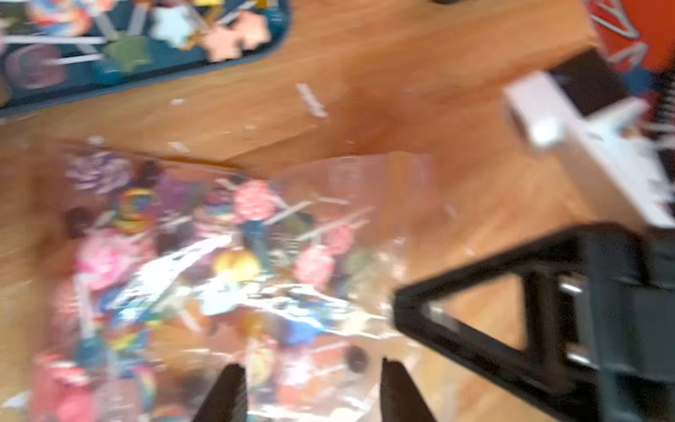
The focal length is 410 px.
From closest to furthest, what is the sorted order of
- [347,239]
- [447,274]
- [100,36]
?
1. [447,274]
2. [100,36]
3. [347,239]

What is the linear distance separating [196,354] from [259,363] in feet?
0.120

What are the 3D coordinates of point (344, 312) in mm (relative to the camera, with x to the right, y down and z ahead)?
(4, 57, 273)

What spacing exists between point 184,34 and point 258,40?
0.047 meters

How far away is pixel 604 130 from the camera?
193mm

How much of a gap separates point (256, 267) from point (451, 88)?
0.731 ft

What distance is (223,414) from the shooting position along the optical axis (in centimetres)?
8.1

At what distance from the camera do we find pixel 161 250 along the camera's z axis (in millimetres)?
210

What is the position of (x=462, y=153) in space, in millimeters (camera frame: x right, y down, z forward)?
(103, -47, 350)

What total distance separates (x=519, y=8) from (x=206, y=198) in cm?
36.1

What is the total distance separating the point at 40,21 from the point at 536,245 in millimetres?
249

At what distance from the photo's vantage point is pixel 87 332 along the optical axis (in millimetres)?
193

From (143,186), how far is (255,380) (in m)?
0.117

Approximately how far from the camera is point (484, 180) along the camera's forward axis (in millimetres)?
359

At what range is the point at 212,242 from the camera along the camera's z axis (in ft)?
0.735

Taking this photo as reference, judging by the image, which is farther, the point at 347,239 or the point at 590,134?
the point at 347,239

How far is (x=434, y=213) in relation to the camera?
1.083 ft

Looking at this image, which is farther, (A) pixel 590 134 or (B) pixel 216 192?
(B) pixel 216 192

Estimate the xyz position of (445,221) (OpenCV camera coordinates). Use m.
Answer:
(0.083, 0.005, 0.335)

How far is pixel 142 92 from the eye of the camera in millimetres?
230

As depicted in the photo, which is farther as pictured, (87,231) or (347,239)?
(347,239)

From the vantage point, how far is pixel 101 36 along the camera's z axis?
0.210m

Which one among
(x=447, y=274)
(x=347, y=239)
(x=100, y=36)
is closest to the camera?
(x=447, y=274)
